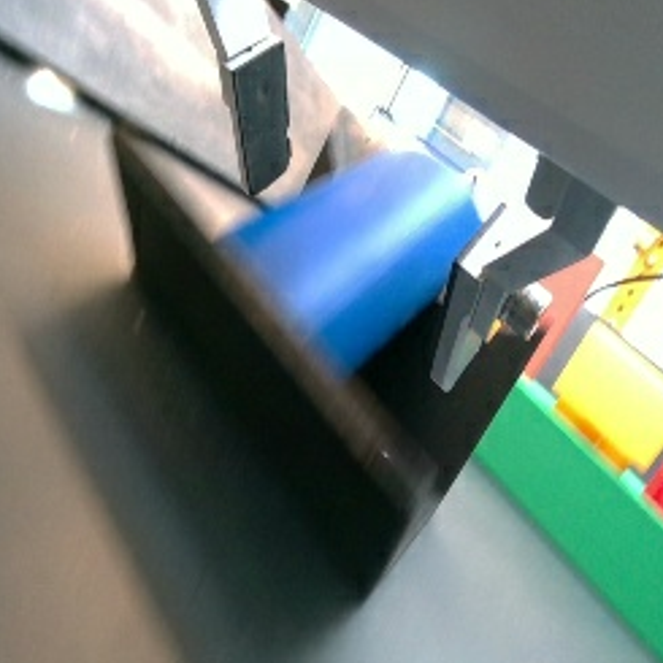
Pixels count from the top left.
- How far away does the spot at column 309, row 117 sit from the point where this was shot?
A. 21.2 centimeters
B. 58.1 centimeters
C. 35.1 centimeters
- B
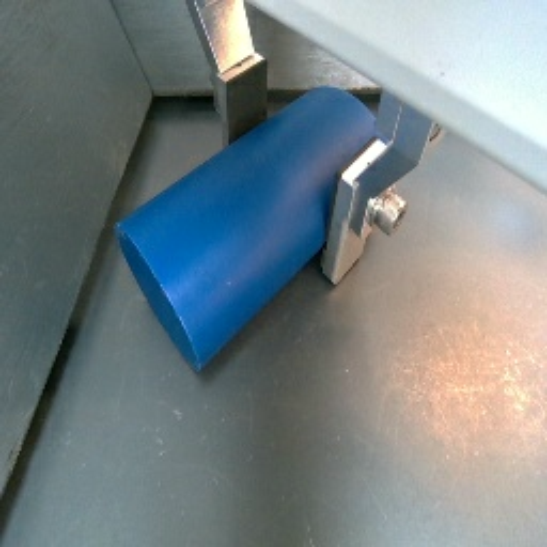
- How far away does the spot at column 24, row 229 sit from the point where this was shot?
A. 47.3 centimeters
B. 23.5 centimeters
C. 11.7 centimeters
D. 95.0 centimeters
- C
